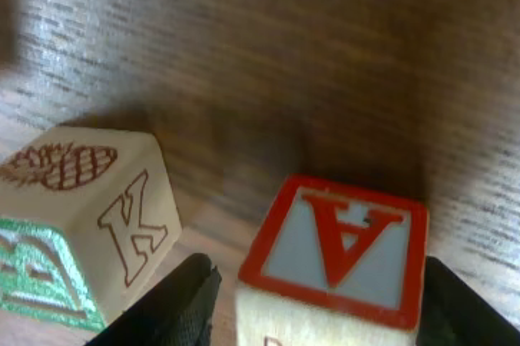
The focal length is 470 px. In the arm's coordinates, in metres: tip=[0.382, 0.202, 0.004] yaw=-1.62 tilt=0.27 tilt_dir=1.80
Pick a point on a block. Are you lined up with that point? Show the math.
Block: pixel (330, 290)
Spot straight below the gripper: (310, 278)
Gap right in the image ≈ 0.007 m
Gap up in the image ≈ 0.015 m (measured in the arm's xy plane; from this camera angle, the point appears below the landing spot)
Image right, in the arm's axes = (cos(yaw), sin(yaw)) = (cos(-1.62), sin(-1.62)) = (-0.049, -0.999)
Image up, in the arm's axes = (-sin(yaw), cos(yaw)) = (0.999, -0.049)
Move = gap right × image right + gap up × image up = 0.007 × (-0.049, -0.999) + 0.015 × (0.999, -0.049) = (0.015, -0.008) m
Goal = tip + move = (0.382, 0.202) + (0.015, -0.008) = (0.397, 0.194) m
Length of the move = √(0.015² + (-0.008)²) = 0.017 m
Lined up (within 0.02 m)? 0.017 < 0.02, so yes
